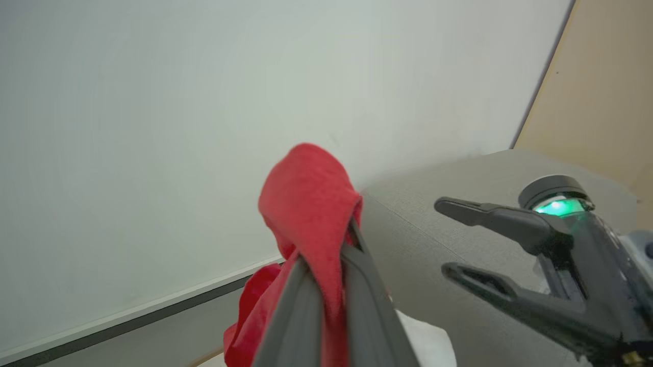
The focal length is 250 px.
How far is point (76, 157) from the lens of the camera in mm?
404

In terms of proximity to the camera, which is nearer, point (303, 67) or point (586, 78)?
point (303, 67)

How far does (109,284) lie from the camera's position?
52.0cm

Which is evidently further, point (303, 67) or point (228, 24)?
point (303, 67)

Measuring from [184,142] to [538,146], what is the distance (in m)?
1.602

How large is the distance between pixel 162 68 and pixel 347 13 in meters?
0.415

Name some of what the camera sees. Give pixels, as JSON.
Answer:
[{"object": "jersey", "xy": [306, 193]}]

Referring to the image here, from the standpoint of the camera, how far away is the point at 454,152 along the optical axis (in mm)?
1131

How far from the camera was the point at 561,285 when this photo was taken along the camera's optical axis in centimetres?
14.0

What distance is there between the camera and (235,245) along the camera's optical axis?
66.8 cm

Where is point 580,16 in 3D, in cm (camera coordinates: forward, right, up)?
(100.2, 110.6, 77.8)

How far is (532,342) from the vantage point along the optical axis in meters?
0.391

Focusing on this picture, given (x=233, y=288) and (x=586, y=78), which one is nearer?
(x=233, y=288)

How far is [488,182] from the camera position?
2.462 feet

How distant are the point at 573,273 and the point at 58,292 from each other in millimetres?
767

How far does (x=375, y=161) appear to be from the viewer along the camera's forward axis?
848mm

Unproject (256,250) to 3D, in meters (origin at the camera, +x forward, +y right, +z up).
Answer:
(0.720, -0.201, -0.163)

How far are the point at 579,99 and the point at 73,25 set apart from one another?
1.648 meters
